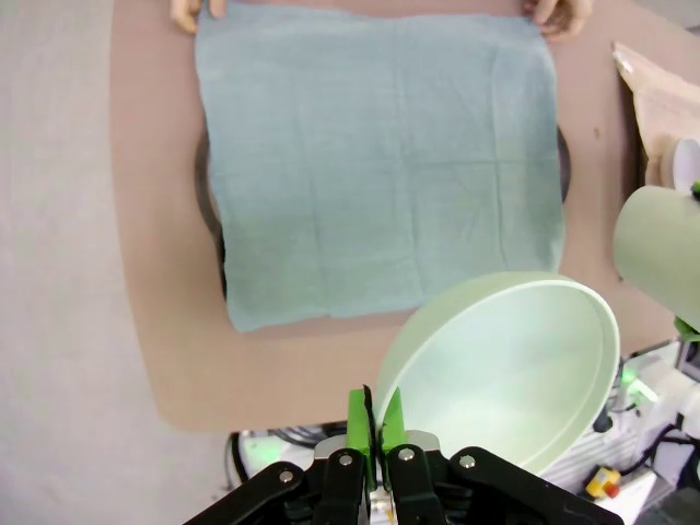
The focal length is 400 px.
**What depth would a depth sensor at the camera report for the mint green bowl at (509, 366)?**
17.7 centimeters.

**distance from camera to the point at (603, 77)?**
50.5 centimeters.

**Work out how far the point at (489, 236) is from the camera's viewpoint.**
49.2 centimeters.

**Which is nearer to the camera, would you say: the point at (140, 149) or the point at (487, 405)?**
The point at (487, 405).

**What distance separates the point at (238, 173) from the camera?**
39.7 centimeters.

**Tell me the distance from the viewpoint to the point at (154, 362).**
42.0 centimeters.

